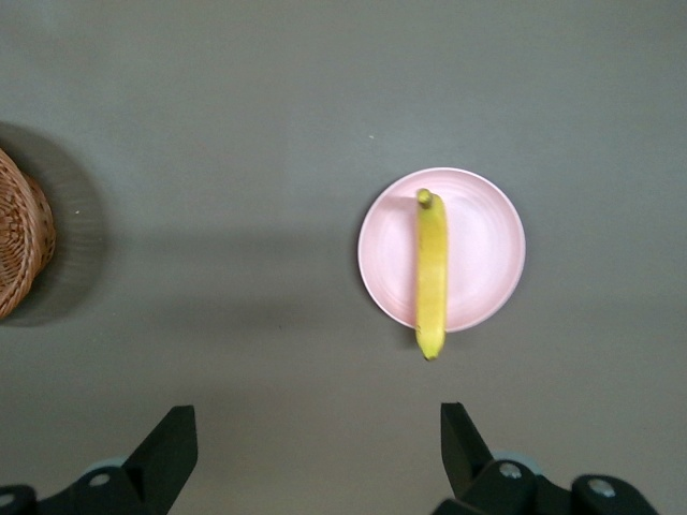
estimated width of the banana at [432, 274] (centimeters) = 3.7
the pink plate at [487, 240] z distance from camera (centimeters) = 50.5
the banana at [432, 274] longest visible dimension (centimeters) = 20.1
distance the banana at [432, 274] to the pink plate at [487, 240] (centimeters) = 8.1
the banana at [432, 274] distance from viewpoint (centimeters) = 49.8
